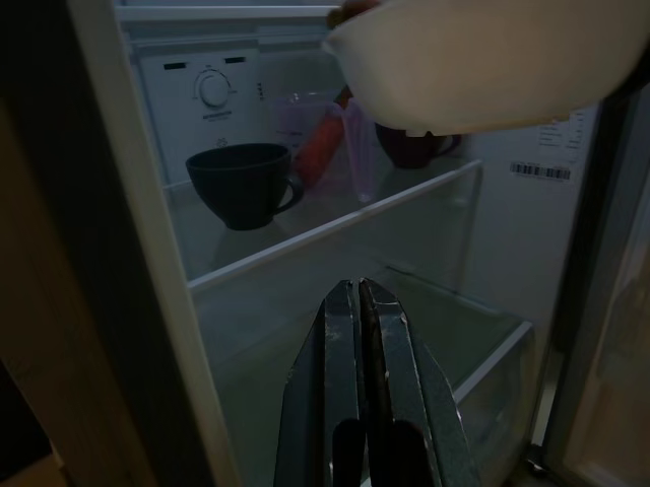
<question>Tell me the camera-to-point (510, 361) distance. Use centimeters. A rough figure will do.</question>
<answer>That's 57 cm.</answer>
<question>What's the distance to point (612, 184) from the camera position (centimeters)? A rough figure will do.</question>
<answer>That's 46 cm.</answer>
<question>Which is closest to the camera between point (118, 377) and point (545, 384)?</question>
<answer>The nearer one is point (118, 377).</answer>
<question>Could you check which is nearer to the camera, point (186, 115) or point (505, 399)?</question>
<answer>I'd say point (186, 115).</answer>
